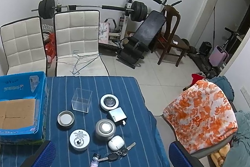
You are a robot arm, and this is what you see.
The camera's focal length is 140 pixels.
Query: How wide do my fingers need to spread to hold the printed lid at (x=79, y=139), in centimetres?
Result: 6.9 centimetres
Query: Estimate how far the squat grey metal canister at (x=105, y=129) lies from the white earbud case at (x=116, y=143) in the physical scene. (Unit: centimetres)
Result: 6.2 centimetres
